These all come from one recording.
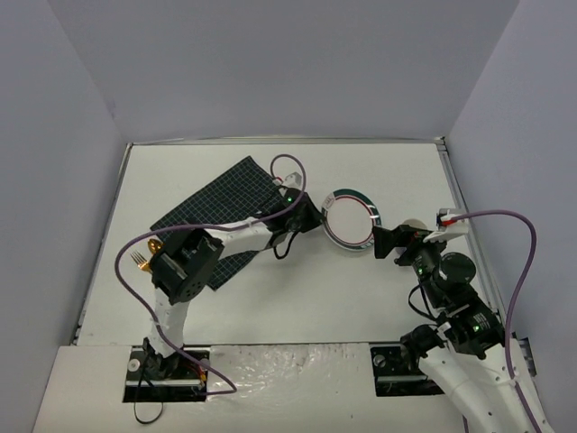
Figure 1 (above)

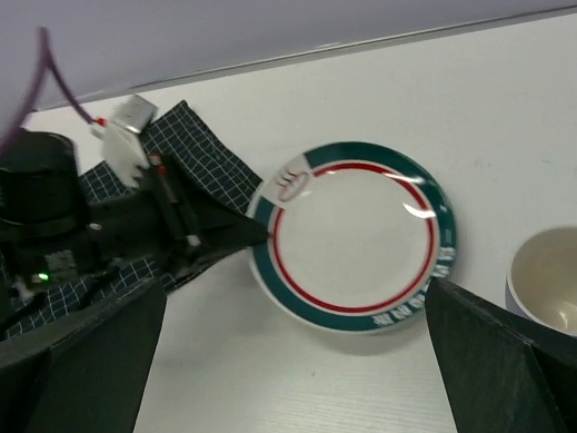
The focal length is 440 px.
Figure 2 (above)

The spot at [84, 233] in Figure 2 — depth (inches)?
About 12.4 inches.
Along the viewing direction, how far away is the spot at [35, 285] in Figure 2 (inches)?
Its depth is about 12.0 inches.
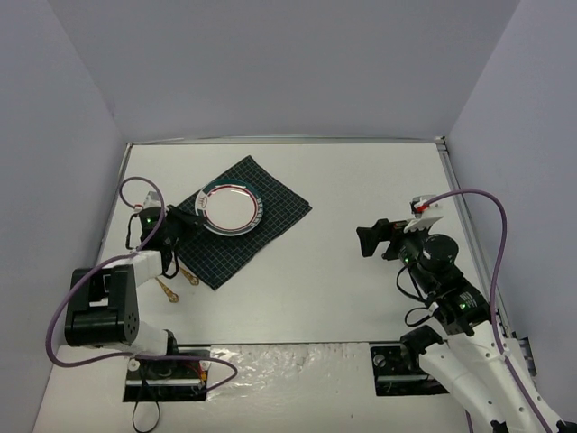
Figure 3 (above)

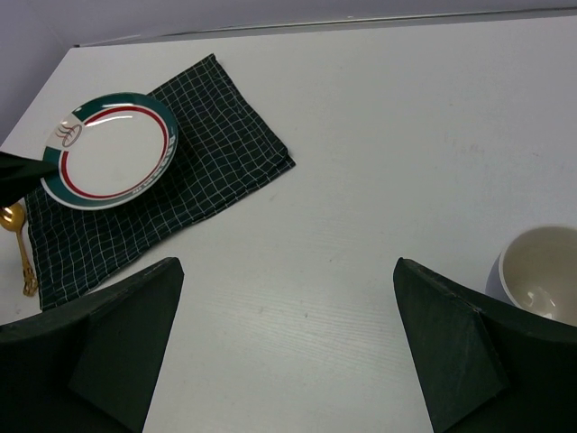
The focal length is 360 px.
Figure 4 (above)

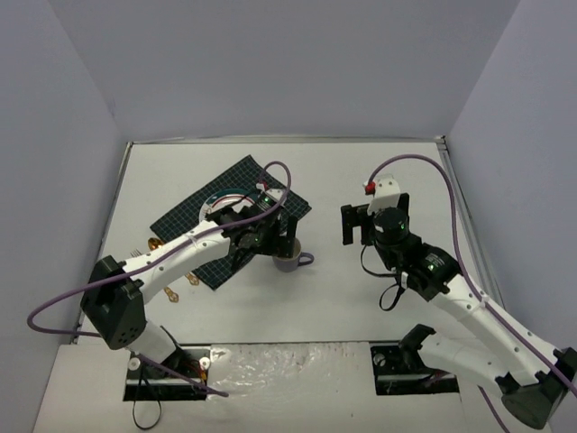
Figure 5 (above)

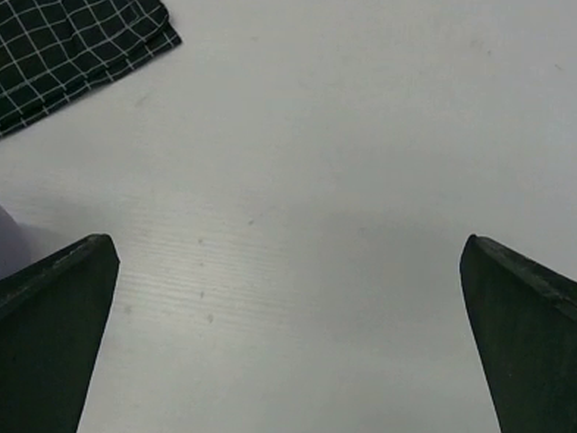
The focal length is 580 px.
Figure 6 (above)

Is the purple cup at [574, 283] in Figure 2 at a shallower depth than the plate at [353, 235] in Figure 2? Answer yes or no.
yes
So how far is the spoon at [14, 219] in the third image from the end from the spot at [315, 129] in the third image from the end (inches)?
~19.7 inches
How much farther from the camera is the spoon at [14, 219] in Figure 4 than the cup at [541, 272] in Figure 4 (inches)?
Just about 10.0 inches.
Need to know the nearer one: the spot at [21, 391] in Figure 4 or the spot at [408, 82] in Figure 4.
That would be the spot at [21, 391] in Figure 4.
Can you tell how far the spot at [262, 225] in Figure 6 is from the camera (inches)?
The depth is 15.3 inches.
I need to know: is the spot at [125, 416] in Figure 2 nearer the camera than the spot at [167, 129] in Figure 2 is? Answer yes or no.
yes
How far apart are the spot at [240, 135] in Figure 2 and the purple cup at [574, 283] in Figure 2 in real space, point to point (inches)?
17.7 inches
